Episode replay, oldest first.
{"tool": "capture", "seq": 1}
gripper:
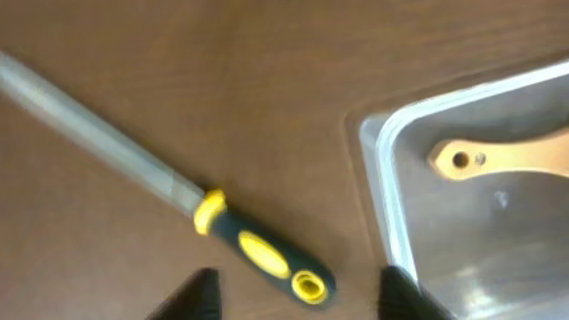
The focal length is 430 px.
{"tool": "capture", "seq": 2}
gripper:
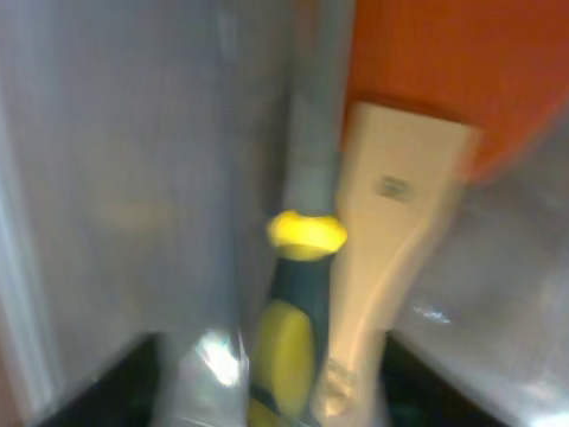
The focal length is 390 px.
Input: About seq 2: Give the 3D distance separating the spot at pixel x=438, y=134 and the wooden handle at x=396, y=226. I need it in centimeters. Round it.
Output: Approximately 3 cm.
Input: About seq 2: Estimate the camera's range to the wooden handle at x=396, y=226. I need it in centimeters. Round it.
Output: It's 14 cm away.
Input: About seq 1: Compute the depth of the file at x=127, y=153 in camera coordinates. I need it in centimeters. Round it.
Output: Depth: 28 cm.
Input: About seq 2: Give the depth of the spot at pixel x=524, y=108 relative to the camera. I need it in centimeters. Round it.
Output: It's about 12 cm away.
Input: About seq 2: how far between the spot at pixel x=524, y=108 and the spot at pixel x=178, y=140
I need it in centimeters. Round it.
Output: 13 cm
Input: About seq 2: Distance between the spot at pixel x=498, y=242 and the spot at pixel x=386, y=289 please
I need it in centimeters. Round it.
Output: Best guess: 5 cm.
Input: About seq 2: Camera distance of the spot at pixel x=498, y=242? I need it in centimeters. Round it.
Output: That's 15 cm.
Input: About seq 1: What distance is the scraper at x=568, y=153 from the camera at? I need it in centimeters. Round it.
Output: Somewhere near 27 cm.
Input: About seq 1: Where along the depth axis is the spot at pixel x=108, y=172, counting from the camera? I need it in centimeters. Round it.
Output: Approximately 28 cm.
